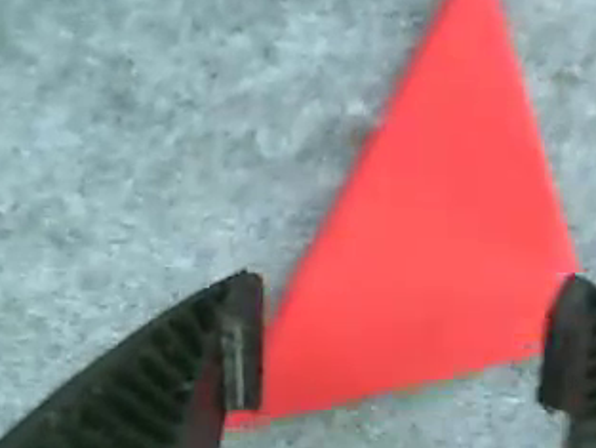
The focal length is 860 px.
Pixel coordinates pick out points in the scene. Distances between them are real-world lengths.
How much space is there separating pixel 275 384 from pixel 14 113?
64 mm

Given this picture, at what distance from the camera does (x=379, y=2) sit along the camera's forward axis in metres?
0.12

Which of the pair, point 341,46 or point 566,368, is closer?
point 566,368

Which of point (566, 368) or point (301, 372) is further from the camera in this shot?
point (301, 372)

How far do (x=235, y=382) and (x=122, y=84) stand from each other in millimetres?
49

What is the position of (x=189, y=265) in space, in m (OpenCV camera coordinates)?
(-0.019, 0.007, 0.149)

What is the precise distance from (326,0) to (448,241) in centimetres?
4.4

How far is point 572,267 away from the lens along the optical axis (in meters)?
0.14

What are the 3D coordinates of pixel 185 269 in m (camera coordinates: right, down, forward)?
(-0.019, 0.008, 0.149)

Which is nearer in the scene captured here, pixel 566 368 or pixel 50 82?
pixel 566 368

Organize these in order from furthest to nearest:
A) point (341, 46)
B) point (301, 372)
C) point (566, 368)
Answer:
1. point (301, 372)
2. point (341, 46)
3. point (566, 368)

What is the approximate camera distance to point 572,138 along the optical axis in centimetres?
13.1

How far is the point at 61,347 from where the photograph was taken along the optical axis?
160 mm

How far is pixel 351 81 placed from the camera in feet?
0.42

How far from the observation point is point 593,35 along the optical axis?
123 millimetres

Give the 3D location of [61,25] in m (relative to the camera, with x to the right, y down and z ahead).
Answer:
(-0.035, -0.030, 0.128)

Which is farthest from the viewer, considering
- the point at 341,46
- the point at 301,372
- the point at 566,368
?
the point at 301,372

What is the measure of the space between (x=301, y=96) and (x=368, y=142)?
13 millimetres

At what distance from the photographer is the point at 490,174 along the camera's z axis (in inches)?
5.24

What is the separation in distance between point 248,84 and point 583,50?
0.05 meters

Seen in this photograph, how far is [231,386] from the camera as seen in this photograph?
0.378ft

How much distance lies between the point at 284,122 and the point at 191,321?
37mm

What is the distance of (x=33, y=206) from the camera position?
0.475 feet
